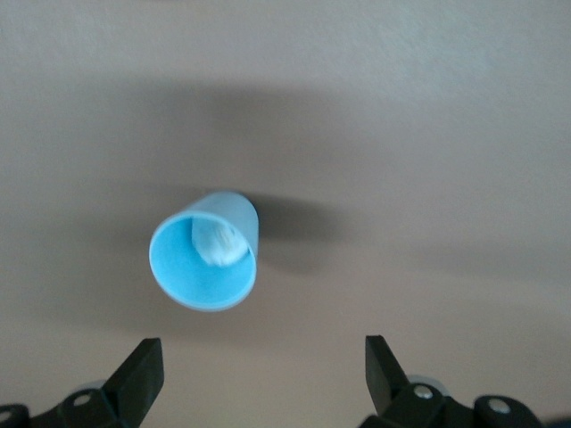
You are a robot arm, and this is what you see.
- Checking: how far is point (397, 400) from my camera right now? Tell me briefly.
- That's 4 inches.
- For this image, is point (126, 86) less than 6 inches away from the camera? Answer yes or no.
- no
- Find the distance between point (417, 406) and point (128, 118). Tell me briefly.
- Best guess: 12 inches.
